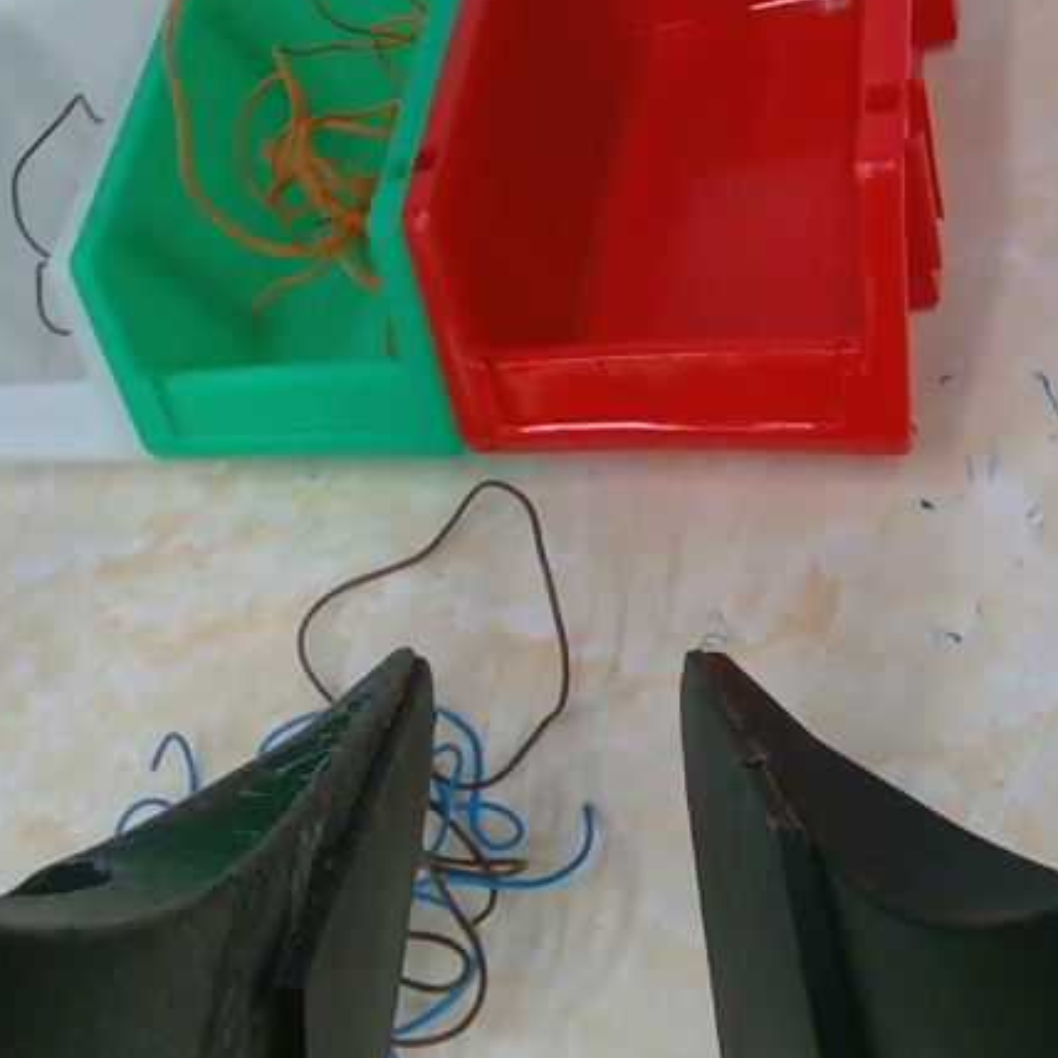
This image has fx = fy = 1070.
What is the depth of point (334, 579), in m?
0.34
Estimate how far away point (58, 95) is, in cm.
42.7
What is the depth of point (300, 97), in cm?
37.5
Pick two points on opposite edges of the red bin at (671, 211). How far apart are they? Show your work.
Real size ≈ 12.6 cm
Edges: (409, 183), (935, 186)
Apparent size = √((935 - 409)² + (186 - 183)²) = 526 px
